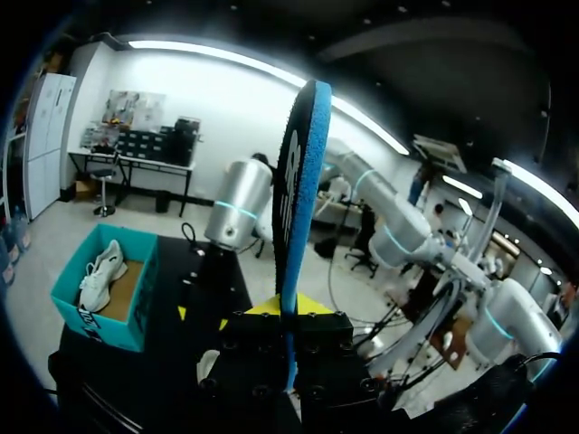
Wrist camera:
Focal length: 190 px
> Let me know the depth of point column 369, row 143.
12.4 ft.
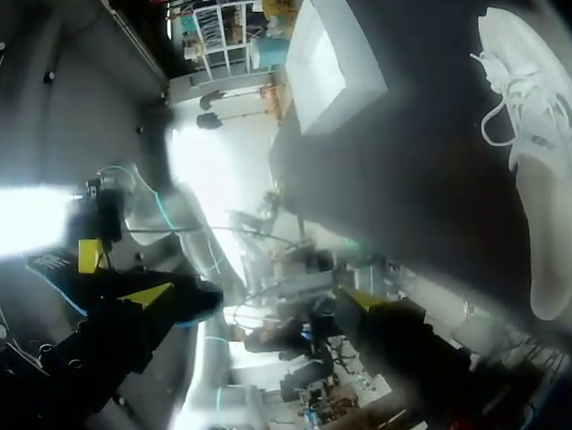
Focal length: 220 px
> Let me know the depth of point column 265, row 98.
14.2 ft.
